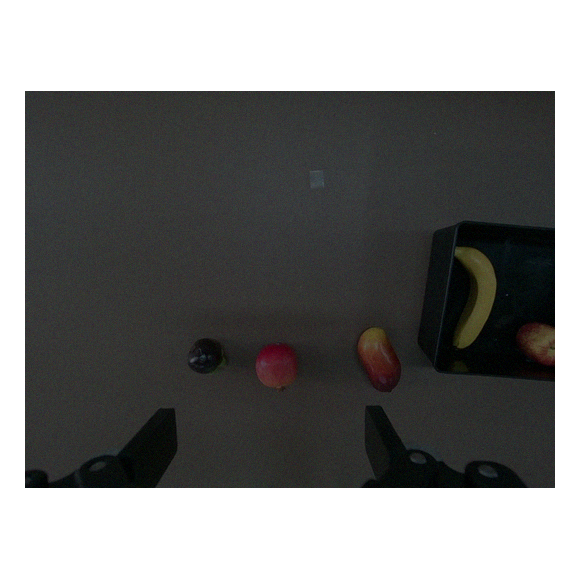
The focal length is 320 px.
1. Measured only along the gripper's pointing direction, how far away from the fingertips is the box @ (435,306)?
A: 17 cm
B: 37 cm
B
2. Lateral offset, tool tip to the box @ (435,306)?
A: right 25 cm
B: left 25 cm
A
